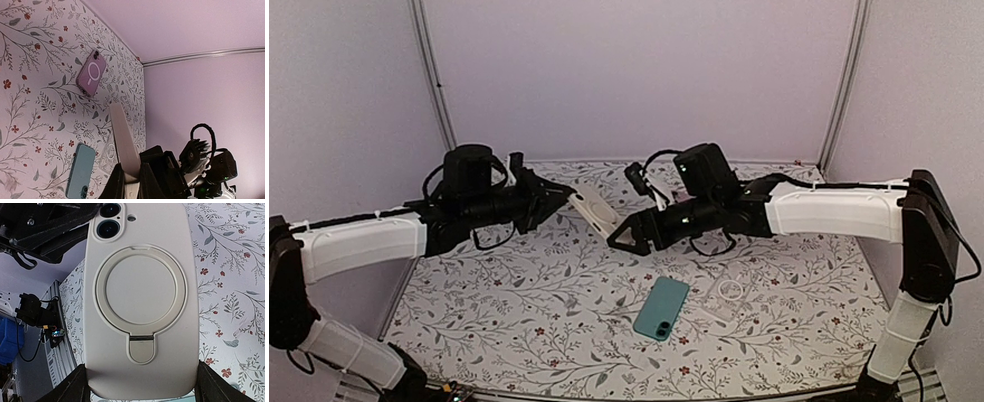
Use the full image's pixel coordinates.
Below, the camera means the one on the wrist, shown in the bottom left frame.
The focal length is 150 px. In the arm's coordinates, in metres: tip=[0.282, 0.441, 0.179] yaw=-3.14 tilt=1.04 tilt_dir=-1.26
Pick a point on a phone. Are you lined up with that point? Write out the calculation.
Phone: at (108, 219)
Where the gripper would land if it went straight down: (142, 372)
Error right in the picture ≈ 0.004 m
Error up in the picture ≈ 0.093 m
Picture right, in the arm's axes = (cos(yaw), sin(yaw)) = (cos(-3.14), sin(-3.14)) = (-1.000, -0.002)
Picture up, in the arm's axes = (-sin(yaw), cos(yaw)) = (0.002, -1.000)
Move = error right × picture right + error up × picture up = 0.004 × (-1.000, -0.002) + 0.093 × (0.002, -1.000) = (-0.004, -0.093) m
Goal = tip + move = (0.282, 0.441) + (-0.004, -0.093) = (0.278, 0.348) m
Length of the move = √((-0.004)² + (-0.093)²) = 0.093 m
Lined up (within 0.02 m)? 0.093 ≥ 0.02, so no
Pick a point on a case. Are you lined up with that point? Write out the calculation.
Case: at (139, 301)
Where the gripper would land if it went straight down: (142, 372)
Error right in the picture ≈ 0.013 m (measured parallel to the ground, though from here the point appears left of the landing spot)
Error up in the picture ≈ 0.040 m
Picture right, in the arm's axes = (cos(yaw), sin(yaw)) = (cos(-3.14), sin(-3.14)) = (-1.000, -0.002)
Picture up, in the arm's axes = (-sin(yaw), cos(yaw)) = (0.002, -1.000)
Move = error right × picture right + error up × picture up = 0.013 × (-1.000, -0.002) + 0.040 × (0.002, -1.000) = (-0.013, -0.040) m
Goal = tip + move = (0.282, 0.441) + (-0.013, -0.040) = (0.269, 0.401) m
Length of the move = √((-0.013)² + (-0.040)²) = 0.042 m
Lined up (within 0.02 m)? 0.042 ≥ 0.02, so no
